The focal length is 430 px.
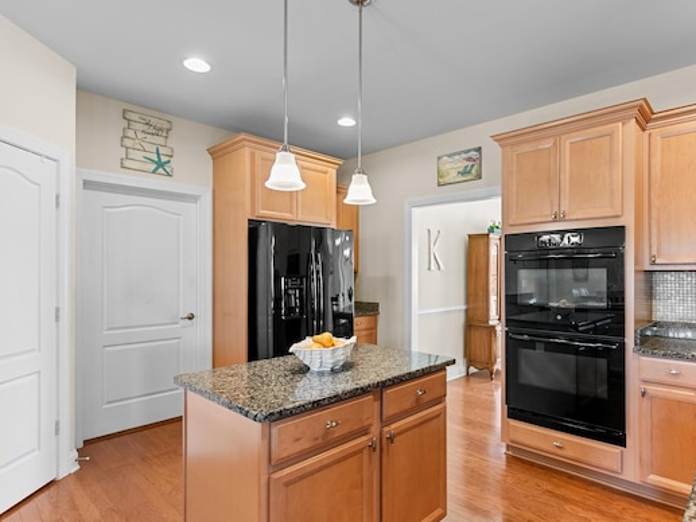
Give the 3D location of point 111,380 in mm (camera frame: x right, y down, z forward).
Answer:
(-1873, 948, 3497)

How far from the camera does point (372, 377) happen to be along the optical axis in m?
1.78

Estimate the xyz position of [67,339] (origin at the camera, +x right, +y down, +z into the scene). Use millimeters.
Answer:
(-1810, 513, 2873)

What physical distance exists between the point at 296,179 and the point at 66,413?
7.49ft

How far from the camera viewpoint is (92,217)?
3.39m

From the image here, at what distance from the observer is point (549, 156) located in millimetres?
2801

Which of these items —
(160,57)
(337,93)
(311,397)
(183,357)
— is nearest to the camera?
(311,397)

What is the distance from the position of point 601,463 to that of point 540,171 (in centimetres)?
188

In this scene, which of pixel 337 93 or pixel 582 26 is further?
pixel 337 93

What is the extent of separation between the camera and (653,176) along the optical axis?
2.61 metres

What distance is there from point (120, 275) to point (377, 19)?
2720 millimetres

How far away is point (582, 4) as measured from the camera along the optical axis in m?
2.11

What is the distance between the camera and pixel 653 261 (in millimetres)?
2610

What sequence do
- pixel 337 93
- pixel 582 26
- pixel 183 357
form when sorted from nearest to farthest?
pixel 582 26, pixel 337 93, pixel 183 357

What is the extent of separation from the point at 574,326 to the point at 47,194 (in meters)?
3.39

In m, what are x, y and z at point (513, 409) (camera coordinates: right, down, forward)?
(1.17, 1.05, 2.97)

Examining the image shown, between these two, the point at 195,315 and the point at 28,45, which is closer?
the point at 28,45

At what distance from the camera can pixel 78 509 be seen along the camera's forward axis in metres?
2.45

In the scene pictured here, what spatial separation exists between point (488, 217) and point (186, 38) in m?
4.79

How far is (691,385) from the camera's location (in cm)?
224

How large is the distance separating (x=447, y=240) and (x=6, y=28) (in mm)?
4569

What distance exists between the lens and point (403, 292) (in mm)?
4533
